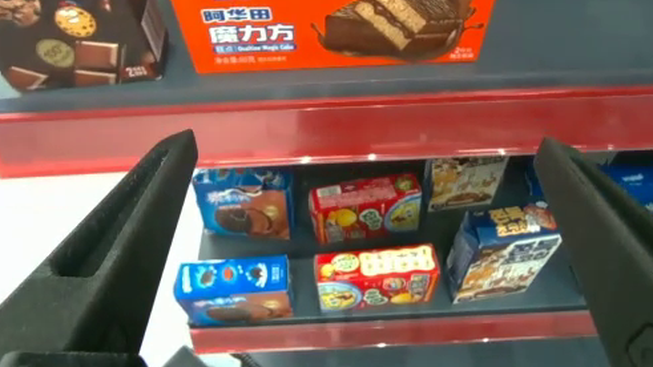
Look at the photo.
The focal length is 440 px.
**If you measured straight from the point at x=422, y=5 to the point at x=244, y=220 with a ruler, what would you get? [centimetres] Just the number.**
43.7

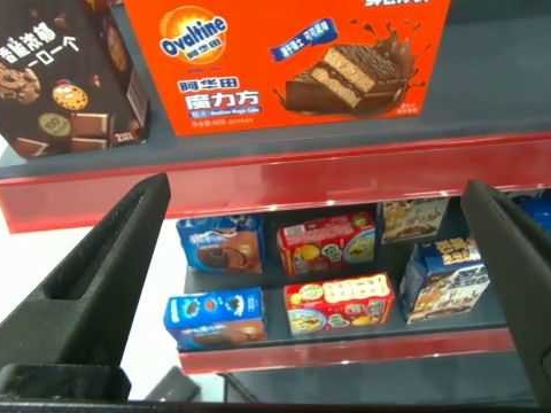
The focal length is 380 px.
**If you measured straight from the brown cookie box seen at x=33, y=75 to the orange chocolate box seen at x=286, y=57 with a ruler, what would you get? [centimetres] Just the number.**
13.3

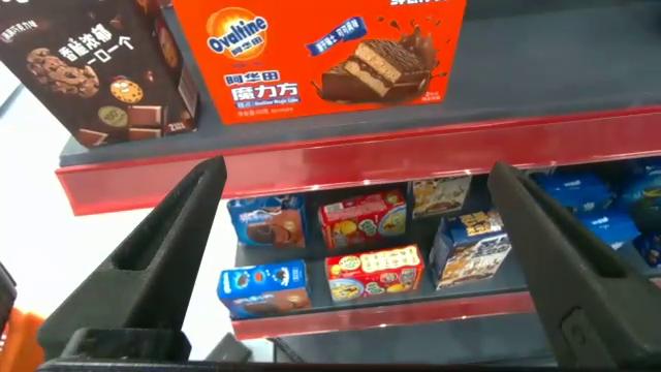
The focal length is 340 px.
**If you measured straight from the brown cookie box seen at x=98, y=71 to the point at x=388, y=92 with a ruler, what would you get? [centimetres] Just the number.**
17.8

